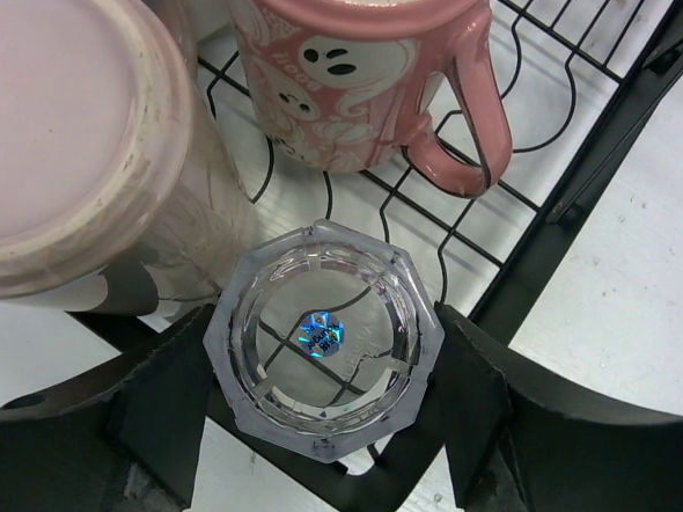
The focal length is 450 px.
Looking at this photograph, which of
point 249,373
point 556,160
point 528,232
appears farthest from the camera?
point 556,160

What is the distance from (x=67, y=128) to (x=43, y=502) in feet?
0.253

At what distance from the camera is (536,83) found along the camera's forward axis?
0.847 ft

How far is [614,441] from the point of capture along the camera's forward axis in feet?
0.202

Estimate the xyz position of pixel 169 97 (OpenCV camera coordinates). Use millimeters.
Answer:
(-41, -37, 108)

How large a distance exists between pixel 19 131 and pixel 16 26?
2.5cm

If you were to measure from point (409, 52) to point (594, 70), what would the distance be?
0.646ft

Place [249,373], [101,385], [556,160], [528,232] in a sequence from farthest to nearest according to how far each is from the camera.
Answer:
[556,160]
[528,232]
[249,373]
[101,385]

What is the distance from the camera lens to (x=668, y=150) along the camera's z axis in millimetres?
267

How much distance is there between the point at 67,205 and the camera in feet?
0.333

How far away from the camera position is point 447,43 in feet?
0.409

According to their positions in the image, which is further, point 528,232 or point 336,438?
point 528,232

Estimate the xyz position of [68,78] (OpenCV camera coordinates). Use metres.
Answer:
(-0.063, -0.041, 0.106)

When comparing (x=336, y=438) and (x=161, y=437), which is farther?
(x=336, y=438)

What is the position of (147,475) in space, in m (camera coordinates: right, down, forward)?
(-0.044, 0.050, 0.101)

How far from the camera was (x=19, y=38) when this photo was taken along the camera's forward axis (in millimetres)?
105

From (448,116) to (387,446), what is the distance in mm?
172

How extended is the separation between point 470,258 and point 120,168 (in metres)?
0.184

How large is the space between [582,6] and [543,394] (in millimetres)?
273

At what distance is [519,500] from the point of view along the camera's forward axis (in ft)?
0.278

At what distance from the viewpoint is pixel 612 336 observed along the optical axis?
247 mm

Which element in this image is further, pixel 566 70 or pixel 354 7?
pixel 566 70

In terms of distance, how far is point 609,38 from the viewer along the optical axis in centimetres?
26.5
